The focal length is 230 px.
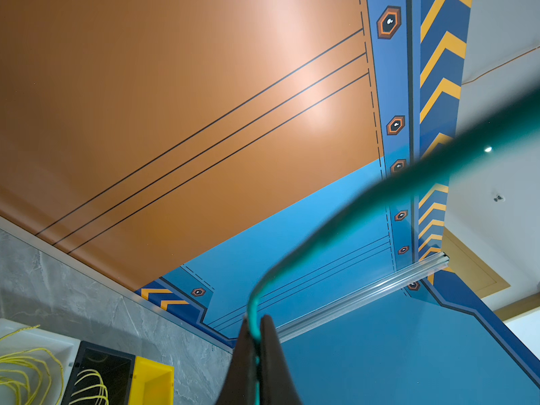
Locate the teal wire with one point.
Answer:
[398,182]

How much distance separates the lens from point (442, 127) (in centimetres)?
56.6

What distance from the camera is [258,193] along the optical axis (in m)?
0.552

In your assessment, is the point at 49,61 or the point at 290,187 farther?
the point at 290,187

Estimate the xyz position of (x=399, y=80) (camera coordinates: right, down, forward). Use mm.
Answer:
(258, -229, 467)

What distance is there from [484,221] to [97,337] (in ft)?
9.397

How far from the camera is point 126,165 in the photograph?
43.1cm

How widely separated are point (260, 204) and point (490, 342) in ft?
2.749

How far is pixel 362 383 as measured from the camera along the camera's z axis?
0.810m

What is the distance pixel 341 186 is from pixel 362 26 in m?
0.322

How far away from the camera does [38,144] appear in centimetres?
37.1

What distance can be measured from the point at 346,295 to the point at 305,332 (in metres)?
0.229

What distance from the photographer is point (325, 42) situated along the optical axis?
39.2cm

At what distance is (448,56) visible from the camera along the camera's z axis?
463mm

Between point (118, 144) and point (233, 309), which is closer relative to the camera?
point (118, 144)

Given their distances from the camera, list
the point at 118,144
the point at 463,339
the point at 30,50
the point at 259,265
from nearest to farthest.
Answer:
the point at 30,50 < the point at 118,144 < the point at 259,265 < the point at 463,339

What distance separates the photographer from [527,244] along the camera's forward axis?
6.487 ft

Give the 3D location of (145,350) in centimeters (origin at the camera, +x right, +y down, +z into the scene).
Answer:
(-32.5, 36.0, 57.7)
